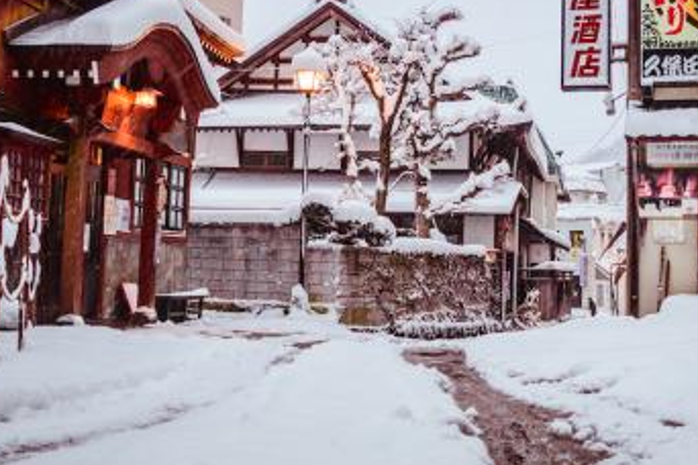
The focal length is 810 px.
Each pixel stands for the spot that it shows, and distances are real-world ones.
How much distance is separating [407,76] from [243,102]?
9757mm

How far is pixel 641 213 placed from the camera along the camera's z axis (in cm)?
1445

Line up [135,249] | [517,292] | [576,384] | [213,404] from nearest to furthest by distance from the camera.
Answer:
[213,404]
[576,384]
[135,249]
[517,292]

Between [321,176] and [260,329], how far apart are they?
12921 millimetres

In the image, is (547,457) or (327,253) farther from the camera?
(327,253)

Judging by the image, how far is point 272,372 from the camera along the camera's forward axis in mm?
9323

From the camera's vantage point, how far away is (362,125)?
27.7 meters

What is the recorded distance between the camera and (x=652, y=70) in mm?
13796

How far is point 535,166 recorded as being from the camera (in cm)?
3424

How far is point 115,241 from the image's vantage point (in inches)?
610

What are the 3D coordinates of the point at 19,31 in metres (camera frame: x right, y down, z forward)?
(-4.82, -2.96, 11.95)

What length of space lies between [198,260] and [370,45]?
7.42 meters

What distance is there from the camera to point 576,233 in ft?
160

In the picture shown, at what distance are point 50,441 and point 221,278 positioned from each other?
16805 millimetres

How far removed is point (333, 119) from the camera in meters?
27.9

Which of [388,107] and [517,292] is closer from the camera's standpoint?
[388,107]

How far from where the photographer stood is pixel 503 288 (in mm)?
29554

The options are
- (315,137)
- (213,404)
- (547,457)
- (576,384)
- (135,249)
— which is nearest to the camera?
(547,457)

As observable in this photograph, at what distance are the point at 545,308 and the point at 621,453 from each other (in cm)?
3282

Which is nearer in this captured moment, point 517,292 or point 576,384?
point 576,384

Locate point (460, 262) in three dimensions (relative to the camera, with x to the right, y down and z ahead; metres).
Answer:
(3.29, 0.85, 23.79)

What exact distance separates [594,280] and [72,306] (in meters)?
42.6

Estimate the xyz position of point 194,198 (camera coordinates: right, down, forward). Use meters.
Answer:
(-5.06, -1.16, 27.11)
